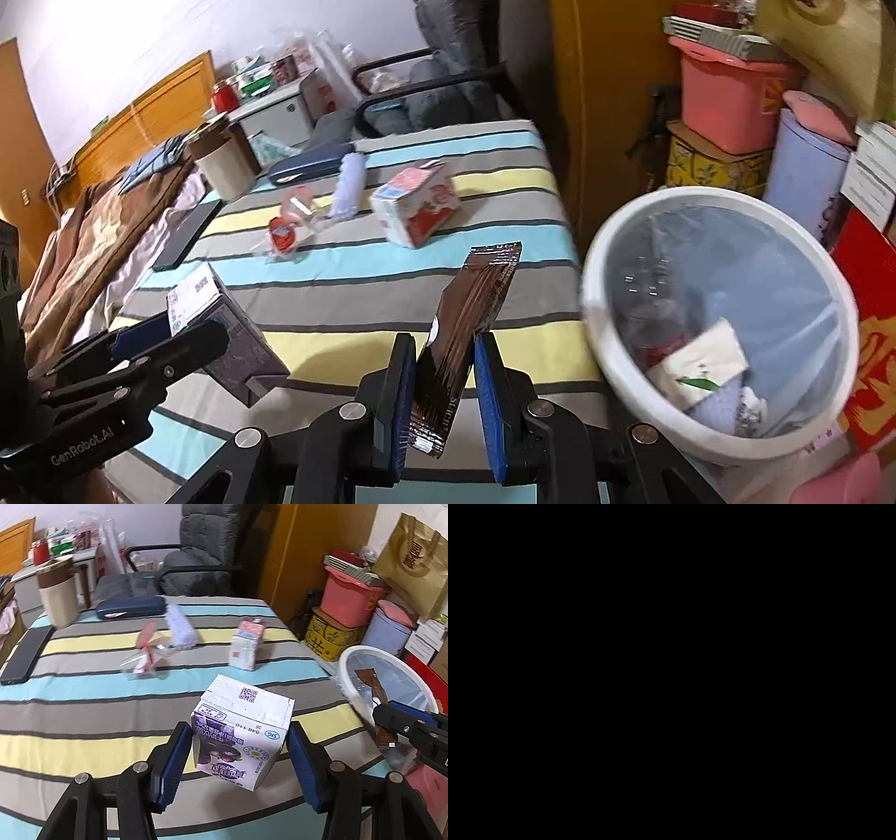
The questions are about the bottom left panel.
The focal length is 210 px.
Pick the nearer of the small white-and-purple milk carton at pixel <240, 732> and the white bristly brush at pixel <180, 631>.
The small white-and-purple milk carton is closer to the camera.
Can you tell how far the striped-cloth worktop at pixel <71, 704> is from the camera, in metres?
About 0.195 metres.
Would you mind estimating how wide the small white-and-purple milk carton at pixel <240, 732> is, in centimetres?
I'd say 5.0 centimetres.
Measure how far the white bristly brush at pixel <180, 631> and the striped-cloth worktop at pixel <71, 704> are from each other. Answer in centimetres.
Roughly 19.4 centimetres in a straight line.
